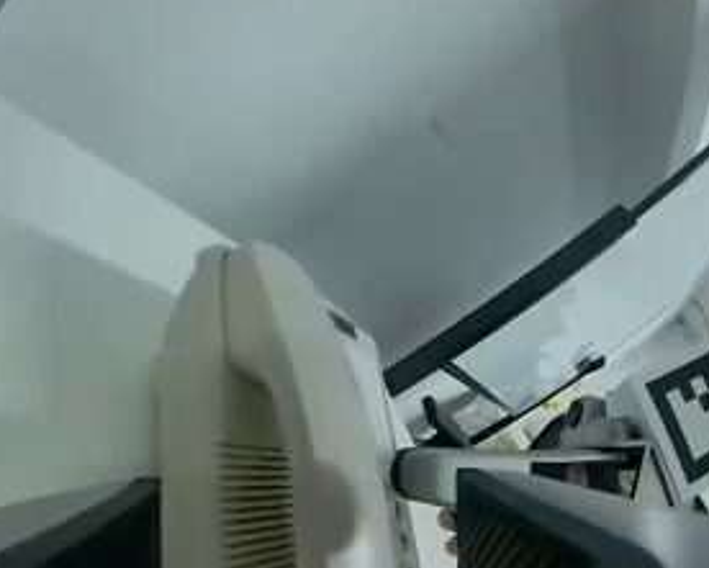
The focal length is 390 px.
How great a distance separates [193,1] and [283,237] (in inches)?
14.93

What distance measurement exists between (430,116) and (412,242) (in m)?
0.270

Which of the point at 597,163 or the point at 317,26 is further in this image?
the point at 597,163

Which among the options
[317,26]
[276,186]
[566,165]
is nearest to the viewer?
[317,26]

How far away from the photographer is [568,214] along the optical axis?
35.70 inches

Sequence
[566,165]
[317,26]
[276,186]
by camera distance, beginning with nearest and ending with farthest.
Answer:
[317,26] → [276,186] → [566,165]

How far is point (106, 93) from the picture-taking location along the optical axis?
0.363 metres

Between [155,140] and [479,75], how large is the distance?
0.470m

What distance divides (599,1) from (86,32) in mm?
724

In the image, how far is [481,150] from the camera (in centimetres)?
65.9

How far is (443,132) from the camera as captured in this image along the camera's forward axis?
23.60 inches

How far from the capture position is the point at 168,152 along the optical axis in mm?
454

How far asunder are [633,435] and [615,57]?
741mm

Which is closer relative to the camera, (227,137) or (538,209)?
(227,137)

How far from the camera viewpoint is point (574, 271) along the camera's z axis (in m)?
0.457

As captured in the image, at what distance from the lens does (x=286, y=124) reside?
490mm

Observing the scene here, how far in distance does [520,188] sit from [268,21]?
1.932ft

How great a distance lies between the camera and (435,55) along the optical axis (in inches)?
19.39

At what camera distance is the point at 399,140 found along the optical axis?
58.1 centimetres

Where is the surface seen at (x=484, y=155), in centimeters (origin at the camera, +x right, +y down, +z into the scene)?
(23.3, -22.9, 66.8)

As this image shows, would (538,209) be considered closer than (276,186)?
No

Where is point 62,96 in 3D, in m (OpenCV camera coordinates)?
(-0.321, -0.215, 0.341)

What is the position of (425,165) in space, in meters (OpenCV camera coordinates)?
(0.120, -0.199, 0.639)
